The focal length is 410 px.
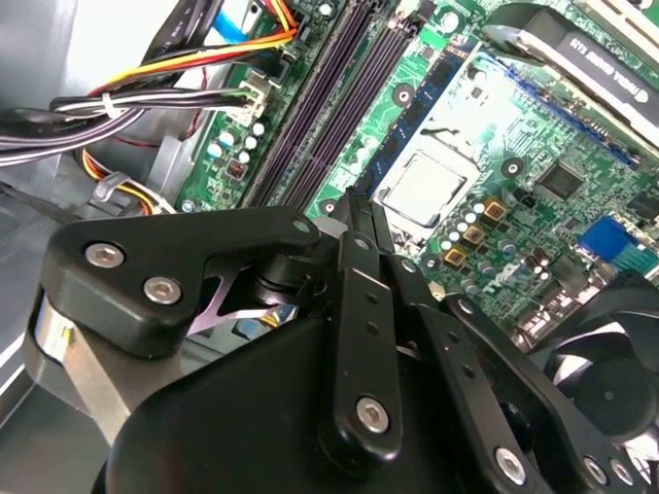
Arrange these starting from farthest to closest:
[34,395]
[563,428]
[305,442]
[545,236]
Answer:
1. [545,236]
2. [34,395]
3. [563,428]
4. [305,442]

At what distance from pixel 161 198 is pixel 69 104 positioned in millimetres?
82

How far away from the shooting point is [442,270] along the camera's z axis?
266 millimetres

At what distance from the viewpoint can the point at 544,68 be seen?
136 mm

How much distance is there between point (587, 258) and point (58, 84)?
33.2 centimetres

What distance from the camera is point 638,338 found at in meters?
0.19

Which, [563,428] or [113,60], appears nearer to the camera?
[563,428]

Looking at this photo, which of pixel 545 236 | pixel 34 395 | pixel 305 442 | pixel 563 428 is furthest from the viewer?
pixel 545 236

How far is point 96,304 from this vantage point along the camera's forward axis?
67mm

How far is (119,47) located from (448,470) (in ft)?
0.81

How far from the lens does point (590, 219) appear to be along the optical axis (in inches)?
9.65

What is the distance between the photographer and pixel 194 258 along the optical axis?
83 mm

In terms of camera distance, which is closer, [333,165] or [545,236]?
[333,165]

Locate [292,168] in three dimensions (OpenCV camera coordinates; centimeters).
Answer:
(-2.0, -4.3, 22.9)

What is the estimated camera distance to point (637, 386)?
17.3cm

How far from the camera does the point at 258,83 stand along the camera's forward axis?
0.640ft

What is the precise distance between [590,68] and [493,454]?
134mm

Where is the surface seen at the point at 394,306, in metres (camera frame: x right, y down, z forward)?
(0.018, 0.017, 0.111)

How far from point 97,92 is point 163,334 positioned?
137mm

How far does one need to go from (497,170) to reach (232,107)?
149 mm

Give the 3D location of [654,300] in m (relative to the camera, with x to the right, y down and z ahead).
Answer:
(0.149, 0.025, 0.184)

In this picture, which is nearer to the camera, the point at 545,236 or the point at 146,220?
the point at 146,220

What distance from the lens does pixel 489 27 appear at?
0.538ft
